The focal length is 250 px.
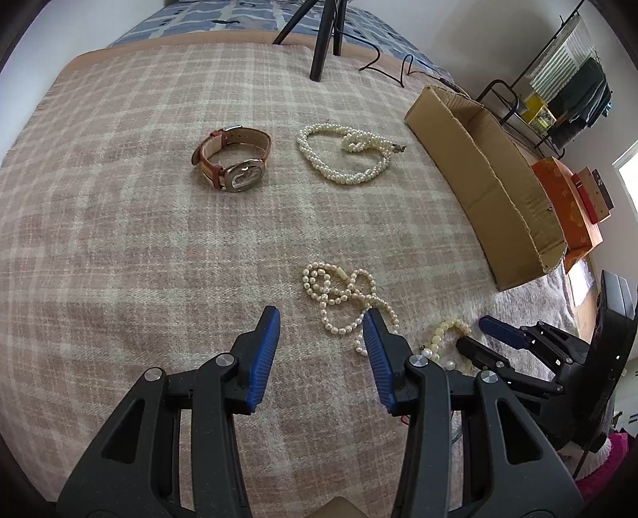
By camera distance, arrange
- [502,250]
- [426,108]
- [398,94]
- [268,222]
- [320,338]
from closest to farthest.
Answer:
[320,338] → [268,222] → [502,250] → [426,108] → [398,94]

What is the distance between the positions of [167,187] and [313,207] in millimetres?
115

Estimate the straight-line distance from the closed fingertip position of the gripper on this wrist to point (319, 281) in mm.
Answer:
37

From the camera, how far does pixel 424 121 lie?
25.0 cm

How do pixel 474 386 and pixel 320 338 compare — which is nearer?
pixel 474 386

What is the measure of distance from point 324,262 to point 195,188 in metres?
0.111

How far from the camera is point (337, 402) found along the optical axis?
13.6 cm

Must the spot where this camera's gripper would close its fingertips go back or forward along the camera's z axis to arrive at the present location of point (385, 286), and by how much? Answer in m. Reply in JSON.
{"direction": "forward", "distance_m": 0.046}

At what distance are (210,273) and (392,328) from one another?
0.425 ft

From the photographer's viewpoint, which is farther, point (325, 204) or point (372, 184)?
point (372, 184)

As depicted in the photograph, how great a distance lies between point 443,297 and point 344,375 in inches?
4.28

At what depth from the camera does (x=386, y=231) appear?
197 mm

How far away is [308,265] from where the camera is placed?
0.542 feet

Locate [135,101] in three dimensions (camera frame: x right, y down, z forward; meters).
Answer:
(-0.207, -0.169, 0.178)

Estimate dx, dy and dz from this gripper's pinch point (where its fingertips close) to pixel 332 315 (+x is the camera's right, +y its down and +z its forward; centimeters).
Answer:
(0.9, 0.8, 2.7)

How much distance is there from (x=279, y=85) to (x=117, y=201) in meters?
0.223

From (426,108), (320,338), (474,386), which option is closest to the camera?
(474,386)

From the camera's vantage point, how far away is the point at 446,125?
22.1 centimetres

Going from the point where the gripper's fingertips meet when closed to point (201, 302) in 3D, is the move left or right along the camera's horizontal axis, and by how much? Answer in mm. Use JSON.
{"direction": "left", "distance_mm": 72}

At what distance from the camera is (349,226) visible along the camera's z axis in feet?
0.616

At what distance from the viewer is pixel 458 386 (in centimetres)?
6.3

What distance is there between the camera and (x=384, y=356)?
0.081 metres

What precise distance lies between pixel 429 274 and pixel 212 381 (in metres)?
0.182

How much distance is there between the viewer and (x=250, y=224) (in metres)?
0.166

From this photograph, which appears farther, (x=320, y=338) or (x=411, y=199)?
(x=411, y=199)

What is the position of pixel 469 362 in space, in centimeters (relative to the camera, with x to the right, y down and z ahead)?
(13.5, 10.0, 17.5)

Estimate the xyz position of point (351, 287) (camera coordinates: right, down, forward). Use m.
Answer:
(0.021, 0.024, 0.163)
